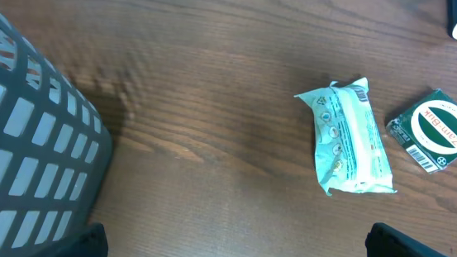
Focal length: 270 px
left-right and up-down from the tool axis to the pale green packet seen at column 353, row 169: Right by 10.9 cm; down by 5.8 cm.
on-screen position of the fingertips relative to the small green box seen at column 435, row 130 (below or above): Below.
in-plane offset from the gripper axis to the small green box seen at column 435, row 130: Right by 19.6 cm; down by 3.0 cm.
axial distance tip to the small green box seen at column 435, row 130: 16.9 cm.
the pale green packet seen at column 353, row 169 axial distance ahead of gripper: 14.1 cm.
